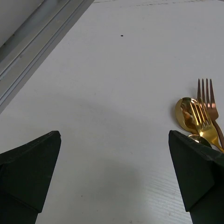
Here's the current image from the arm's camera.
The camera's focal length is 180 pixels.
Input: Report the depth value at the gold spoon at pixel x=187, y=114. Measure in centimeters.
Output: Approximately 22.5cm.
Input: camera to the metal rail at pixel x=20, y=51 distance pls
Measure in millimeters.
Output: Its depth is about 332mm.
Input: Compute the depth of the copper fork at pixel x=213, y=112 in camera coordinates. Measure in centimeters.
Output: I'd say 23.3cm.
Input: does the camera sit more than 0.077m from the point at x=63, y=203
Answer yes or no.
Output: yes
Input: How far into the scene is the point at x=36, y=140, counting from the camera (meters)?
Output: 0.123m.
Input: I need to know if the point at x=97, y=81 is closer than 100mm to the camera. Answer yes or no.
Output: no
